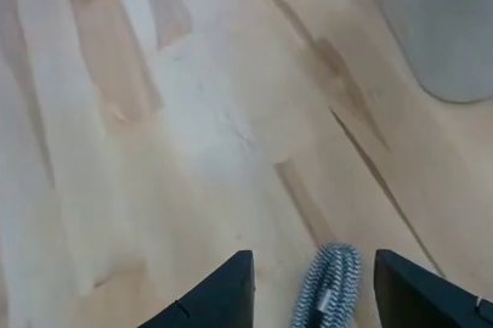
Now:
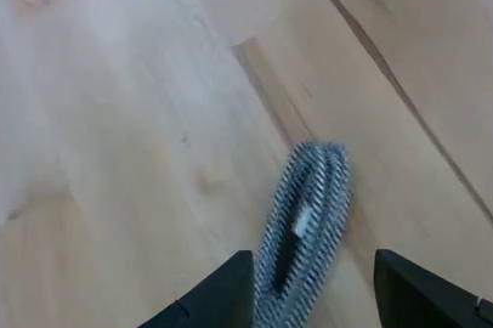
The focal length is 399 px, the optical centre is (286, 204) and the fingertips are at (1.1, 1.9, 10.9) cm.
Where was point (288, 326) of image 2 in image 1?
out of view
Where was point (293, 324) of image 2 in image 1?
out of view
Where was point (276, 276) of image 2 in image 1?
out of view
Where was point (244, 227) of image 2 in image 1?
[281, 304]
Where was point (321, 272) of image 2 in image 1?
out of view
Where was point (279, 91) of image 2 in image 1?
[309, 203]
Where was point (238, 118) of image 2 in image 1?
[278, 222]
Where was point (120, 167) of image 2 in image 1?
[186, 252]
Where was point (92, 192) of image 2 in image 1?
[163, 269]
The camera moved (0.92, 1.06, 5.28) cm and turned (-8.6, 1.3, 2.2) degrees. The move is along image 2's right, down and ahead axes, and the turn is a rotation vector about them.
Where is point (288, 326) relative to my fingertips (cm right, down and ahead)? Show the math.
Same point in image 1: out of view, so can't triangulate
Depth by eye ≈ 12.1 cm
Right of the camera = (x - centre x) · depth / focal length = (288 - 286) · 12.1 / 399 = 0.1 cm
Down from the camera = (y - centre y) · depth / focal length = (326 - 204) · 12.1 / 399 = 3.7 cm
Offset = (right, down, depth) - fingertips = (0.1, 3.7, 12.1) - (1.1, 1.9, 10.9) = (-1.0, 1.8, 1.2) cm
Would the fingertips close on that exact spot? no
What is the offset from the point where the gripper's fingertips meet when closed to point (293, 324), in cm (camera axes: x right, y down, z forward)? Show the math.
Same point in image 1: out of view, so can't triangulate
Depth by eye ≈ 12.2 cm
Right of the camera = (x - centre x) · depth / focal length = (293 - 286) · 12.2 / 399 = 0.2 cm
Down from the camera = (y - centre y) · depth / focal length = (324 - 204) · 12.2 / 399 = 3.7 cm
Offset = (right, down, depth) - fingertips = (0.2, 3.7, 12.2) - (1.1, 1.9, 10.9) = (-0.9, 1.8, 1.3) cm
Would the fingertips close on that exact spot? no
